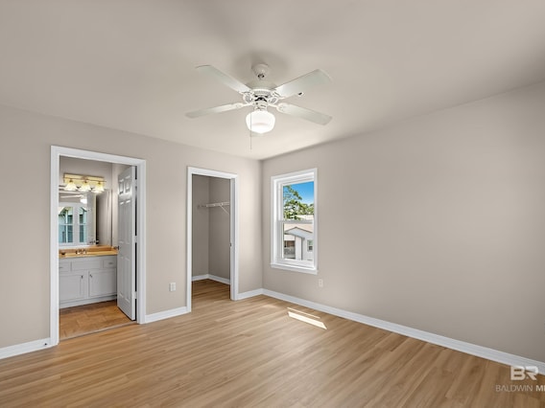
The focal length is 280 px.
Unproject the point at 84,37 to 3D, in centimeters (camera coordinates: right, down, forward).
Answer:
(-126, -112, 188)

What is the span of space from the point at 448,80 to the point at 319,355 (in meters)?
2.90

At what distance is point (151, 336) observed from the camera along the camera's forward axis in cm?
342

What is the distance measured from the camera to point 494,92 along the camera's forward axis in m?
2.82

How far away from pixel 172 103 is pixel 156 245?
208 centimetres

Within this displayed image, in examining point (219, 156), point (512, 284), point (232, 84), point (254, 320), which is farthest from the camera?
point (219, 156)

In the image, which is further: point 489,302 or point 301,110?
point 489,302

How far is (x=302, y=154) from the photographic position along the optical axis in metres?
4.79

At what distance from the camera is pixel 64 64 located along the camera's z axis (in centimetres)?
219

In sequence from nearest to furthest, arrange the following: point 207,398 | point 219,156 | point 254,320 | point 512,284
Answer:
1. point 207,398
2. point 512,284
3. point 254,320
4. point 219,156

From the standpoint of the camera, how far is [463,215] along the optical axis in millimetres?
3058

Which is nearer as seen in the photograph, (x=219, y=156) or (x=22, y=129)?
(x=22, y=129)

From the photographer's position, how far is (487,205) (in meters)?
2.91

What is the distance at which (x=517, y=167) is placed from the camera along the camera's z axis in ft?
9.05

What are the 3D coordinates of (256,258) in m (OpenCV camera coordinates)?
(-0.30, 1.03, 5.40)

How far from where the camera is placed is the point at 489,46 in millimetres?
2067

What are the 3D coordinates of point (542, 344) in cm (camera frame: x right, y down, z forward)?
(243, 127, 261)

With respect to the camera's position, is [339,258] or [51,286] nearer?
[51,286]

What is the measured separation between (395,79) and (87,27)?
2.37 m

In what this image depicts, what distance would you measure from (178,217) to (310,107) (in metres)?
2.55

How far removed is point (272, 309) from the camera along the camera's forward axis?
4.45 meters

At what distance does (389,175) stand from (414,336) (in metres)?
1.97

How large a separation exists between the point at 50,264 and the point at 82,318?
1.31 meters
